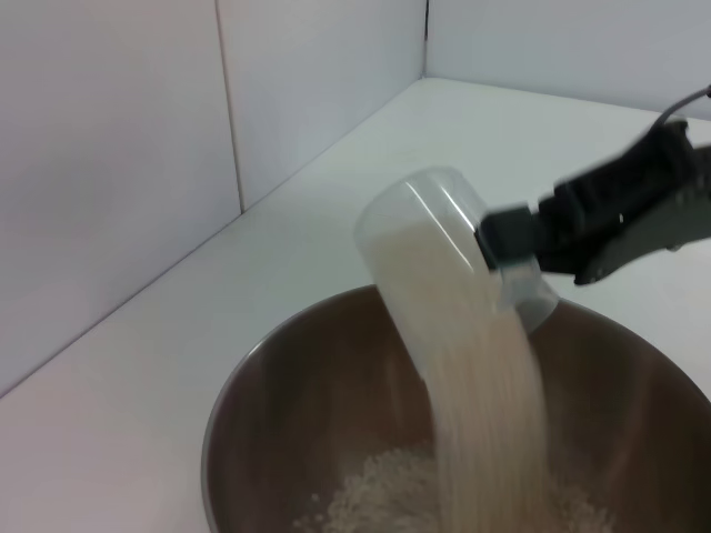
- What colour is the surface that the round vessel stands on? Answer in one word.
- White
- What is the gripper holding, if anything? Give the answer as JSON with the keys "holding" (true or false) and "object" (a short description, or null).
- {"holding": true, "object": "clear container"}
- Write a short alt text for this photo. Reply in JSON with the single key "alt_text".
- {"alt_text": "A gripper tips a clear container so that pale grains pour into a round brown vessel on a white surface."}
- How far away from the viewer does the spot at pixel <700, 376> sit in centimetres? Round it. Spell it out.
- Forty-three centimetres.
